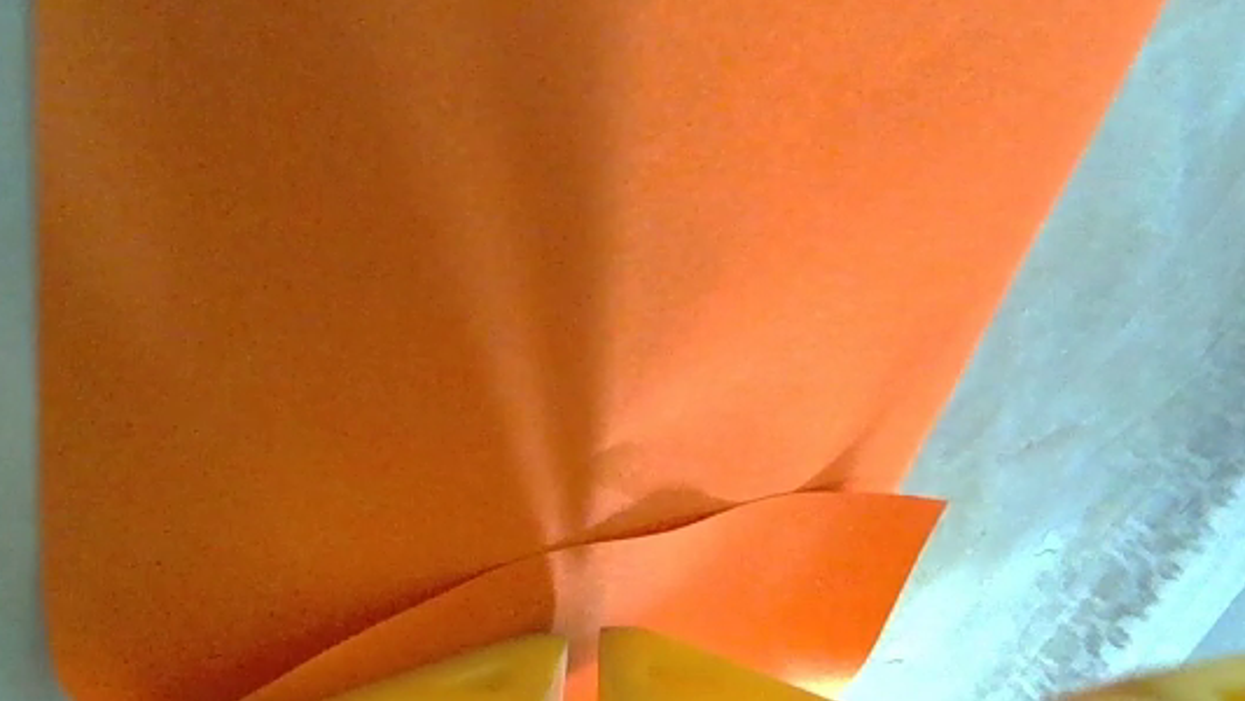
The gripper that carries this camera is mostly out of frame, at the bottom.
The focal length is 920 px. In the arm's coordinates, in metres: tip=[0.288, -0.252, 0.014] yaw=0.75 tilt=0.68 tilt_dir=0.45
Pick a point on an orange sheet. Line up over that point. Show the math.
Orange sheet: at (559, 157)
Where the gripper would land: (573, 669)
Gap right in the picture ≈ -0.001 m
Gap up in the picture ≈ 0.057 m
Picture right, in the arm's axes = (cos(yaw), sin(yaw)) = (cos(0.75), sin(0.75)) = (0.732, 0.682)
Picture up, in the arm's axes = (-sin(yaw), cos(yaw)) = (-0.682, 0.732)
Move = gap right × picture right + gap up × picture up = -0.001 × (0.732, 0.682) + 0.057 × (-0.682, 0.732) = (-0.040, 0.041) m
Goal = tip + move = (0.288, -0.252) + (-0.040, 0.041) = (0.248, -0.211) m
Distance to move = √((-0.040)² + 0.041²) = 0.057 m
Lined up before moving (within 0.02 m)? 0.057 ≥ 0.02, so no
